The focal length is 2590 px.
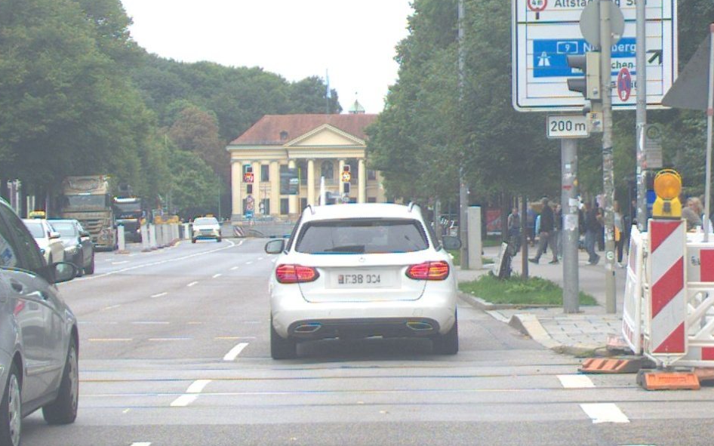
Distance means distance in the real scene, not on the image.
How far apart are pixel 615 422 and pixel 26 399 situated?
14.8ft

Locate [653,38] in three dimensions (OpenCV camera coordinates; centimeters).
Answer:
(419, -258, 3643)

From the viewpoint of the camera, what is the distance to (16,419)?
547 inches

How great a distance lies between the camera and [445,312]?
2324 cm

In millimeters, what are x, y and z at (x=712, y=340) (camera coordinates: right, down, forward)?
(2659, 873, 19314)

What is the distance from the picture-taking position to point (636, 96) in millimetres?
36438

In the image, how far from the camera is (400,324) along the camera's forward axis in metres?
23.1

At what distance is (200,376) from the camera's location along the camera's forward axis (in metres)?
22.6

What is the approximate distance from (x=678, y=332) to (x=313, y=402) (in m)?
2.79

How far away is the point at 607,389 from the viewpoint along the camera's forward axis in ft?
65.3

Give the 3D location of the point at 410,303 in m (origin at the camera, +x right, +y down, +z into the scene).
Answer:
(0.48, 0.72, 23.23)

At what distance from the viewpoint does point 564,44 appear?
3658 cm

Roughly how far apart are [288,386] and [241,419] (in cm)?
320

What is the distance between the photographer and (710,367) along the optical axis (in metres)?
19.9

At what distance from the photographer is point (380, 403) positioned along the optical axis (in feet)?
62.4

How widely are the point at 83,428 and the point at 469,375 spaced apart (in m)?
6.29

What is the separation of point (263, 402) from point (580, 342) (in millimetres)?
7997
